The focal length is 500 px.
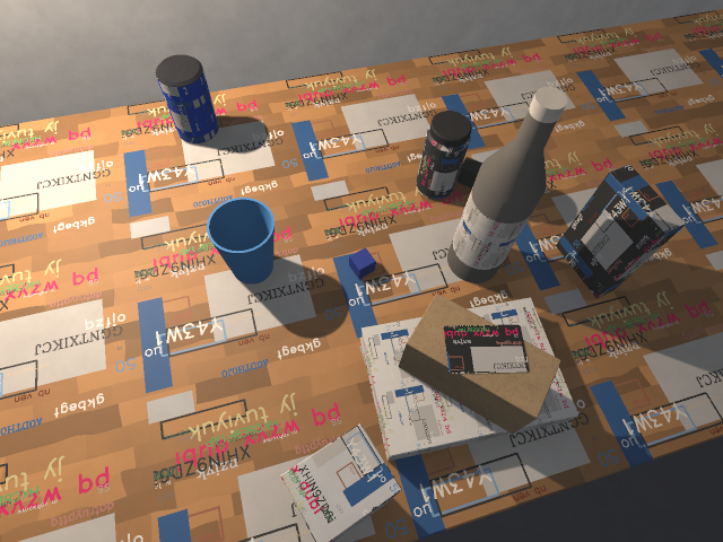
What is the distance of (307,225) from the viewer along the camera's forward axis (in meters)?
0.75

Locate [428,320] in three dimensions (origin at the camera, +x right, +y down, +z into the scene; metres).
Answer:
(0.074, 0.054, 0.555)

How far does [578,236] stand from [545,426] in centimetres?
26.1

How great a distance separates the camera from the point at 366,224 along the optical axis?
29.59 inches

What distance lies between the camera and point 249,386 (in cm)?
62.6

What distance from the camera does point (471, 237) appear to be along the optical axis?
631 millimetres

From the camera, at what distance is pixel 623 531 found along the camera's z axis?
1425 mm

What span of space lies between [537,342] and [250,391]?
365mm

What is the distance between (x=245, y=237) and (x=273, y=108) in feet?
0.92

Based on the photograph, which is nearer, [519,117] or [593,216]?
[593,216]

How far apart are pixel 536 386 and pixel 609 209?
25.3 centimetres

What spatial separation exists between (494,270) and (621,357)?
0.662 ft

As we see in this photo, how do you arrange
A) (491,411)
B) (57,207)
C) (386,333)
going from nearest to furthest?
1. (491,411)
2. (386,333)
3. (57,207)

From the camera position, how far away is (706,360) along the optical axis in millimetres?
671

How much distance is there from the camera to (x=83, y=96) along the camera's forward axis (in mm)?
957

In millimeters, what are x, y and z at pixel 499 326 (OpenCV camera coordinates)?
(152, 62, 554)

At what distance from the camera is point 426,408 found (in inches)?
23.21

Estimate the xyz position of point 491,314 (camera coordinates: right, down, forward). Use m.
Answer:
(0.169, 0.056, 0.652)

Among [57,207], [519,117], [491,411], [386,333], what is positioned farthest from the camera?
[519,117]

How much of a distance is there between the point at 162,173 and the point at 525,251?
56.6 centimetres

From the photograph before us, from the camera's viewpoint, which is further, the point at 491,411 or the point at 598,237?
the point at 598,237

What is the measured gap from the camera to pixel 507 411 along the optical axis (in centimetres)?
53.5

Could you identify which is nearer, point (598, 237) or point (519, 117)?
point (598, 237)
